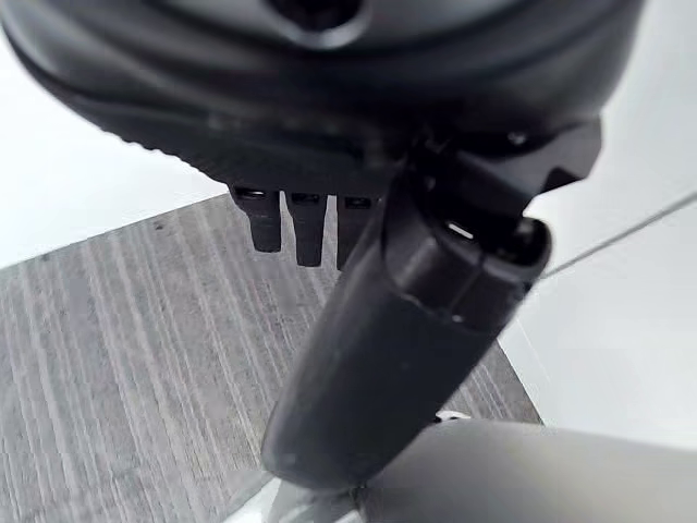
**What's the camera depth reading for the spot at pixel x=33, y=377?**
57.6 centimetres

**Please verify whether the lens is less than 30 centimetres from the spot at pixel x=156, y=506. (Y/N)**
N

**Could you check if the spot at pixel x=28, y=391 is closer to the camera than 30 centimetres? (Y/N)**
N

